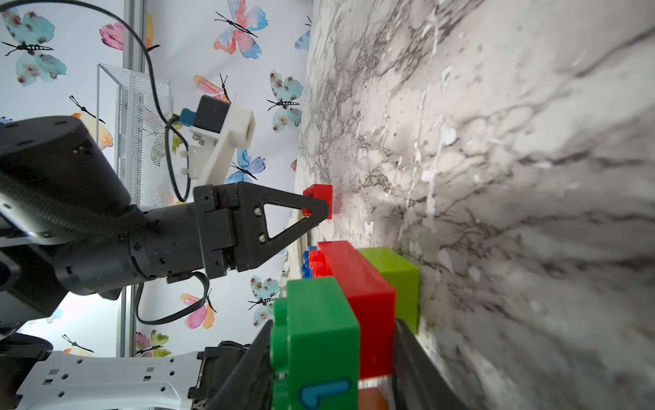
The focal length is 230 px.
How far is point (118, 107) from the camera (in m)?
0.47
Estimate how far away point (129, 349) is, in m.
0.63
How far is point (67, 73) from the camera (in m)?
0.51
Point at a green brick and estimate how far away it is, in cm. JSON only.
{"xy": [315, 332], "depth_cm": 6.0}
